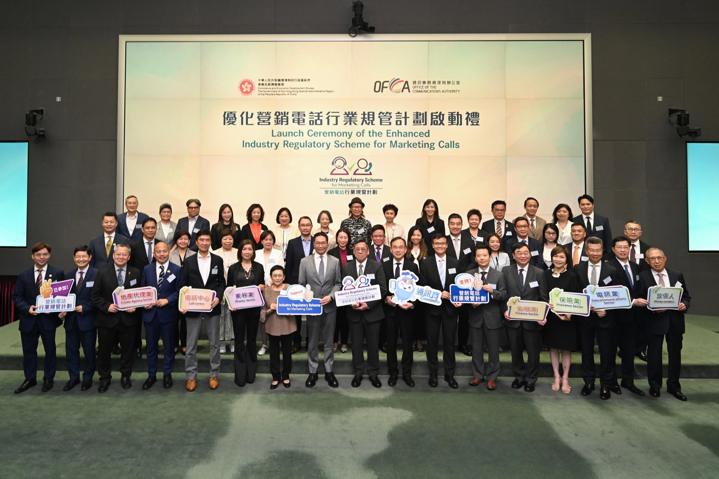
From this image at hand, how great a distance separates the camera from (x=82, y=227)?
7.54 meters

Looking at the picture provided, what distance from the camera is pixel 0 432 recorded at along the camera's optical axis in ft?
12.2

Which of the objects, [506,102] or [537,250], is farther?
[506,102]

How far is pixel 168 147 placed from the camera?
292 inches

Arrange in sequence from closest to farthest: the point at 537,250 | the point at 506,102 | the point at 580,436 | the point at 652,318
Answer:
the point at 580,436 < the point at 652,318 < the point at 537,250 < the point at 506,102

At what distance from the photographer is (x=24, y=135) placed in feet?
24.8

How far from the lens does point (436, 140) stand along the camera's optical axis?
24.4ft

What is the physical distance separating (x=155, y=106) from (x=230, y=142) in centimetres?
140

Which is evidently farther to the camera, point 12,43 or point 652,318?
point 12,43

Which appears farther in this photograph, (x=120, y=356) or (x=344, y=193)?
(x=344, y=193)

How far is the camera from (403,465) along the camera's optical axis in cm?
325

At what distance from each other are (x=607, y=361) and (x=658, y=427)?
0.78 meters

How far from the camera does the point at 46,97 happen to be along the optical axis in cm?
755

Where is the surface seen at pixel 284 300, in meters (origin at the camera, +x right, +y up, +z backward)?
(-0.79, -0.64, -4.61)

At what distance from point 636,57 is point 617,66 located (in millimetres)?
368

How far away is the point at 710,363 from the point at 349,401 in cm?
424

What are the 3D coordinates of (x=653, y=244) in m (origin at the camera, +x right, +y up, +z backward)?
(5.02, -0.08, -7.46)

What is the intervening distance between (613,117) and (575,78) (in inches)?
36.7

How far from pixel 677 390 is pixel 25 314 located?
22.3ft

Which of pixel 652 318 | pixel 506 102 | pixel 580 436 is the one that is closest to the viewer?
pixel 580 436

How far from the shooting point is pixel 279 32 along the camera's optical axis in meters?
7.50

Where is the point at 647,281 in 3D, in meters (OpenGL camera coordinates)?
(2.98, -0.44, -4.52)

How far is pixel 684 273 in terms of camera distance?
7.45 meters
